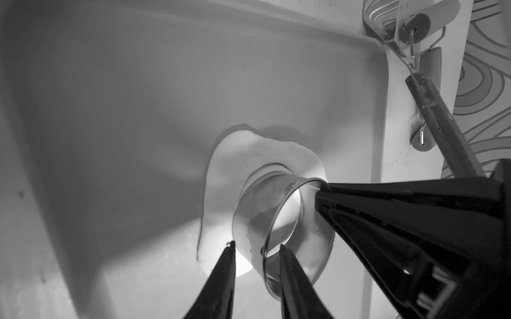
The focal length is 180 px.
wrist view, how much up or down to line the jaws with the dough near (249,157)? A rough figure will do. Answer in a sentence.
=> Nudge it 31 mm up.
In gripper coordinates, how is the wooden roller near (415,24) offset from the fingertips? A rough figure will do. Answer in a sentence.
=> Head 183 mm right, 122 mm up and 185 mm forward.
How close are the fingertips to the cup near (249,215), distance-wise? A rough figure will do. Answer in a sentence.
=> It's 25 mm.
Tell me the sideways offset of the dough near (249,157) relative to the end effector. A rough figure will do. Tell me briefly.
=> Estimate: 5 mm left.
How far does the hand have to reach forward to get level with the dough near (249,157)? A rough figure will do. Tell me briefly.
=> 50 mm ahead.
